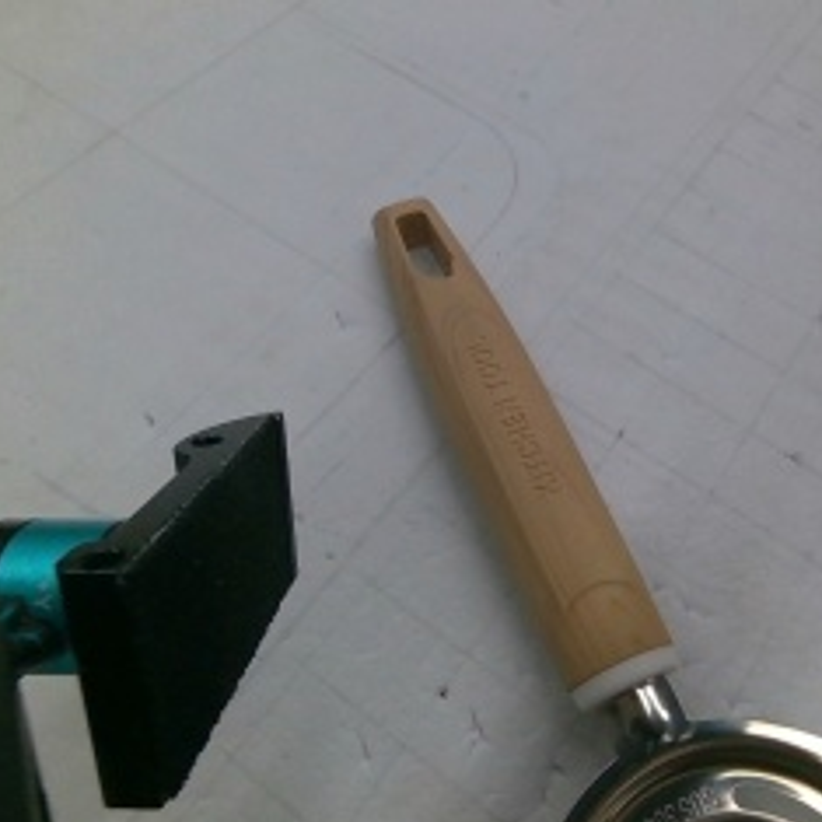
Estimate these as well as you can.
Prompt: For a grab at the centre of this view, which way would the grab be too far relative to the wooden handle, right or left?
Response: Left.

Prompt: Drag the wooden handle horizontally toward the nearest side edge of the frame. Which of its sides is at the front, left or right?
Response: Right.

